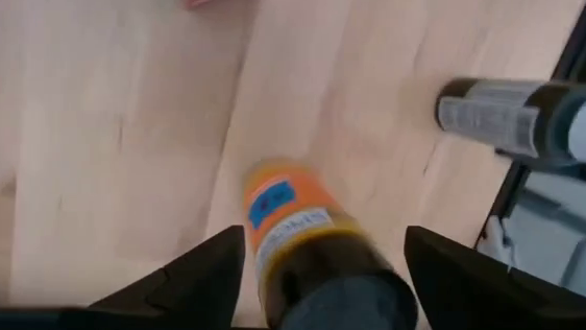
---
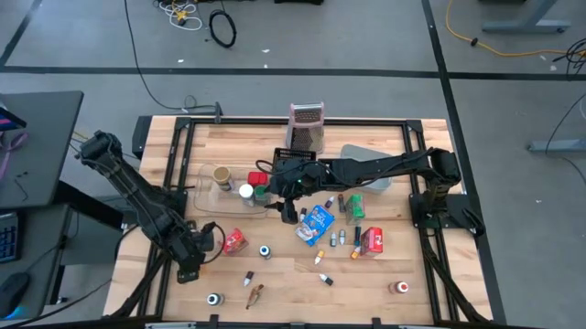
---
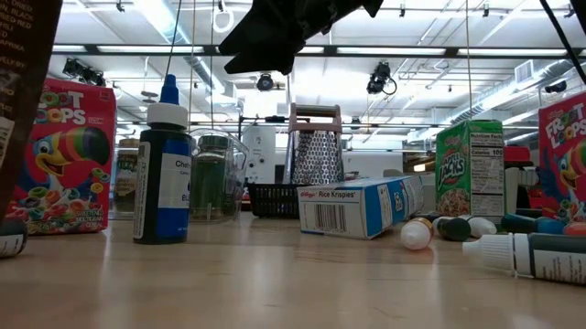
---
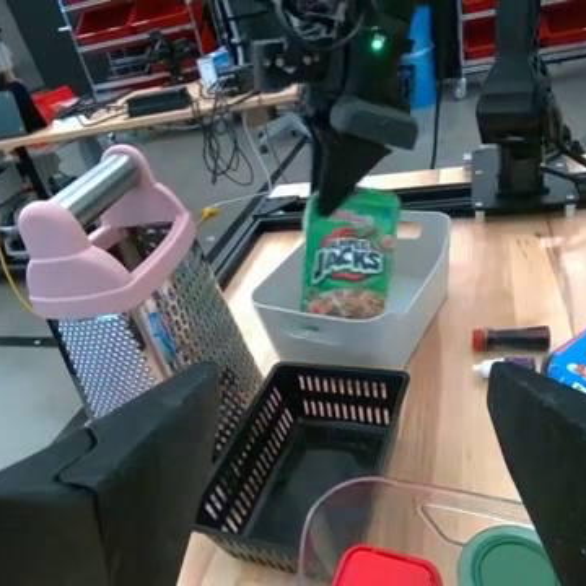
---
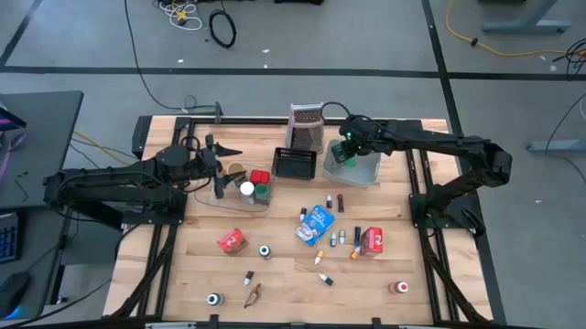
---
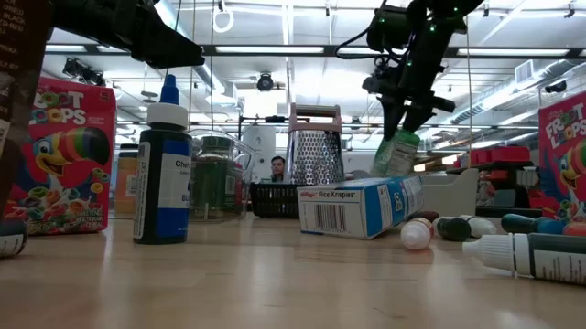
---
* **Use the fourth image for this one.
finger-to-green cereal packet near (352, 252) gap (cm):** 34
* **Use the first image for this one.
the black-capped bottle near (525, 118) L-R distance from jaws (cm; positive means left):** -9
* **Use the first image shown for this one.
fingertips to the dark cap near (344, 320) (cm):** 2
